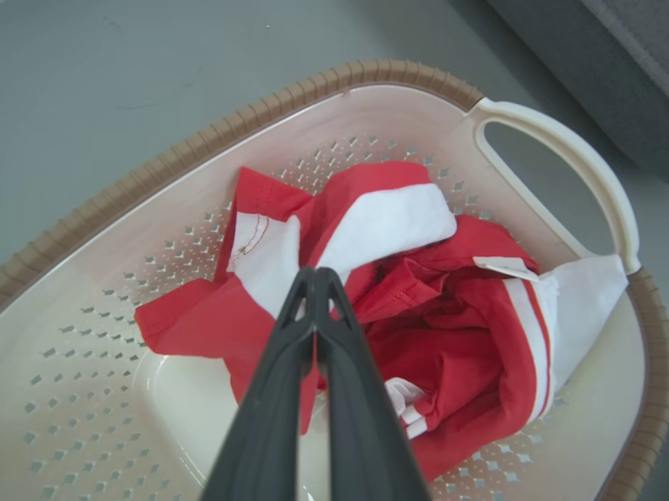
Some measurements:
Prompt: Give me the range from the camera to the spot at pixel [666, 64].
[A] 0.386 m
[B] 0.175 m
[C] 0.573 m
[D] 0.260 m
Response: D

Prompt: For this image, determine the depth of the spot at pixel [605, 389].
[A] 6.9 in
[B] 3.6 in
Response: A

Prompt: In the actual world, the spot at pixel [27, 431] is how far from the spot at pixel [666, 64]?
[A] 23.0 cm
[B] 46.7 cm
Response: B

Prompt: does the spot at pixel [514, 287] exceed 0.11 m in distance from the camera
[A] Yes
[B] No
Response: A

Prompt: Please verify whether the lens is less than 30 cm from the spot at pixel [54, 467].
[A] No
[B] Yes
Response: B

